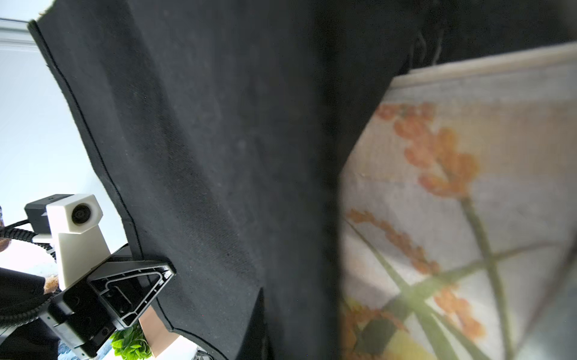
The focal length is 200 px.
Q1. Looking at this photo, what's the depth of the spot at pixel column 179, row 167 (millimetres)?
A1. 115 mm

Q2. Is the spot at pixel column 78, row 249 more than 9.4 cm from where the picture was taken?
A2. Yep

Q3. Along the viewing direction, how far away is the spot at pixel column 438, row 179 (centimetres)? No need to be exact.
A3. 6 cm

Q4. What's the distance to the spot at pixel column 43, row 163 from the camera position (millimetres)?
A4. 440 mm

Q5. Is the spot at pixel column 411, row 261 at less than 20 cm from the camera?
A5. Yep

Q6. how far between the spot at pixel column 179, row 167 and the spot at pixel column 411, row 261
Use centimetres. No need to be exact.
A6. 12 cm

